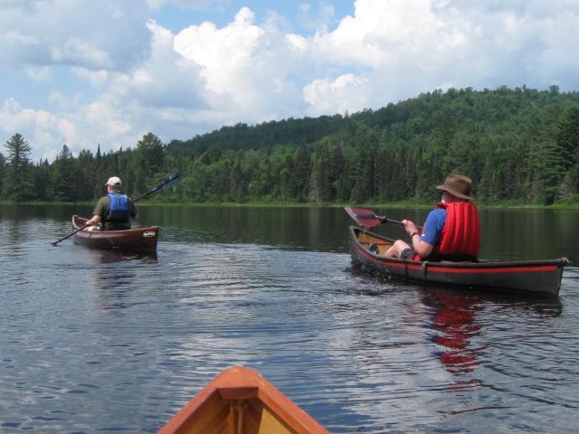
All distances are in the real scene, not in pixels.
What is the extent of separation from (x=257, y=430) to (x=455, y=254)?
12798mm

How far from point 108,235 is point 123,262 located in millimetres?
2885

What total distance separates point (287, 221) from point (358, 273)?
38271mm

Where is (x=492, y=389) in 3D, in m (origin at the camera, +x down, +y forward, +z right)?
(2.10, 8.69, 2.48)

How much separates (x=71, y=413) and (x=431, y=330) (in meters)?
6.40

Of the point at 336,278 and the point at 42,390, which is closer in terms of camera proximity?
the point at 42,390

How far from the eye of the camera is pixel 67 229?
43.0 m

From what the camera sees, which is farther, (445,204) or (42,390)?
(445,204)

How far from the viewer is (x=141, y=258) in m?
24.5

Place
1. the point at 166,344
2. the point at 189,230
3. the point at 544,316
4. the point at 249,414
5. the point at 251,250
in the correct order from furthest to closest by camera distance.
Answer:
the point at 189,230
the point at 251,250
the point at 544,316
the point at 166,344
the point at 249,414

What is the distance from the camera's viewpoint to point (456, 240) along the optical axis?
16.4 meters

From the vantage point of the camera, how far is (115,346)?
11153 millimetres

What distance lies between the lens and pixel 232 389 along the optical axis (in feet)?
14.3

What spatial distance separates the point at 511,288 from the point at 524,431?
865cm

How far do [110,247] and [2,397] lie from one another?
17704 mm

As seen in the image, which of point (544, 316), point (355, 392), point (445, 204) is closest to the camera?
point (355, 392)

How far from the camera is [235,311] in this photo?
14.0m

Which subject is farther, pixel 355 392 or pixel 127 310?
pixel 127 310

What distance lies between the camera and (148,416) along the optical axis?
793cm

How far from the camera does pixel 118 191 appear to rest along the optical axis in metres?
26.6

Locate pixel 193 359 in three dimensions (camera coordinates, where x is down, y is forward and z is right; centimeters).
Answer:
(201, 1033, -135)

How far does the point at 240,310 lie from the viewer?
46.3 ft

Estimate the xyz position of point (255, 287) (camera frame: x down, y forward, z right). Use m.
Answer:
(1.69, 17.27, -0.80)
